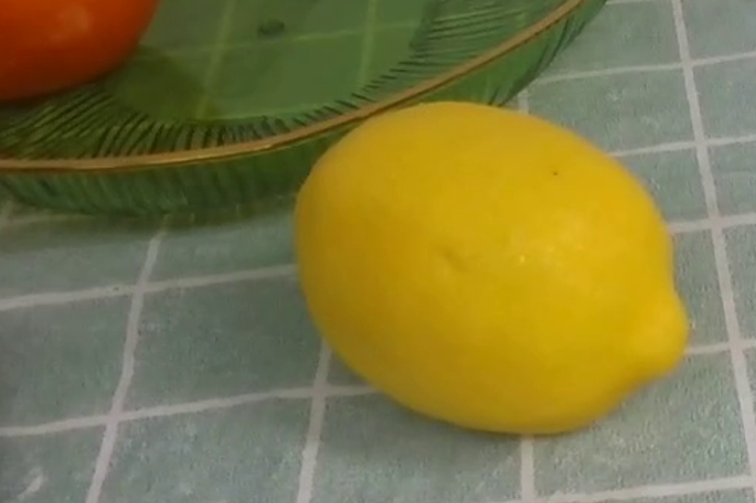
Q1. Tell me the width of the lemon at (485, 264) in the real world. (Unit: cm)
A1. 7.7

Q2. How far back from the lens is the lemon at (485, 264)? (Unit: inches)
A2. 10.3

